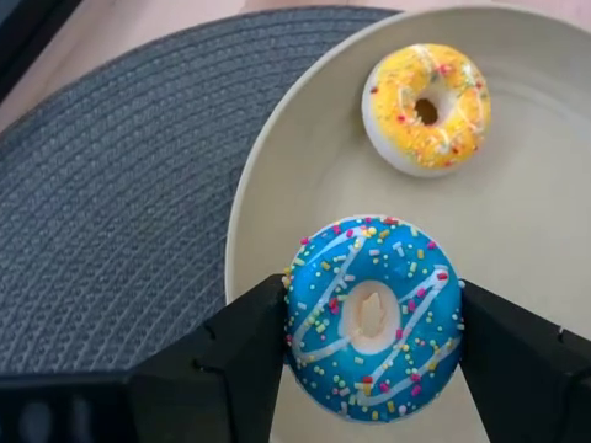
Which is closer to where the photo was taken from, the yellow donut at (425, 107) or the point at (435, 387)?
The point at (435, 387) is closer to the camera.

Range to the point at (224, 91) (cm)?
Approximately 17.5 centimeters.

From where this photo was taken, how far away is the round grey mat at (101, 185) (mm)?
The round grey mat at (101, 185) sits about 165 millimeters away.

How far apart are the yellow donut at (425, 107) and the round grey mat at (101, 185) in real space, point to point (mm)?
It comes to 131 millimeters.

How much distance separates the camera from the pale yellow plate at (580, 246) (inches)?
I'd estimate 6.3 inches.

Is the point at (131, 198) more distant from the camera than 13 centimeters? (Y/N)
Y.

